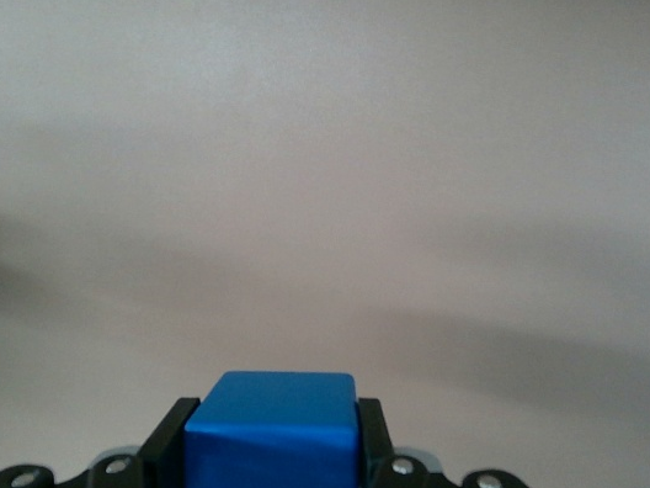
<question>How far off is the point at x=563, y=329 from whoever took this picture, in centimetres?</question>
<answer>The camera is 36.8 cm from the point at x=563, y=329.</answer>
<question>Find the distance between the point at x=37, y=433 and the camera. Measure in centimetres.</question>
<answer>The point at x=37, y=433 sits about 49.3 cm away.</answer>
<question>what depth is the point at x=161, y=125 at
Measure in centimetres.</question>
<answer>39.3 cm or so.</answer>
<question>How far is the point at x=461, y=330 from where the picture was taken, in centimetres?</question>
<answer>Depth: 38.3 cm.</answer>
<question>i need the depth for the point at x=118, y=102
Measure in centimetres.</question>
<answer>Estimated at 39.6 cm.</answer>
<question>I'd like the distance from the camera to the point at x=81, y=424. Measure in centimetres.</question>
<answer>Maybe 47.9 cm.</answer>
